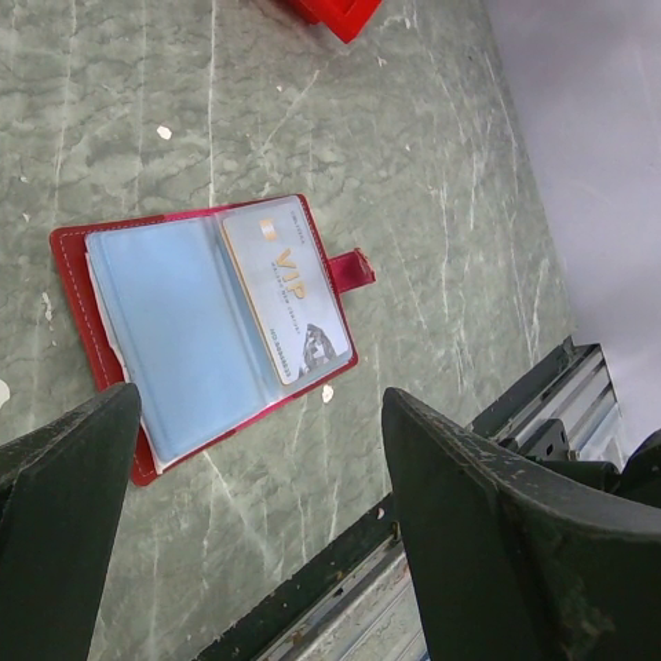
finger-to-red bin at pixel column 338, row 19 gap	27.3 centimeters.
end effector tip to the dark red card holder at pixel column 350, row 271 distance	17.3 centimeters.
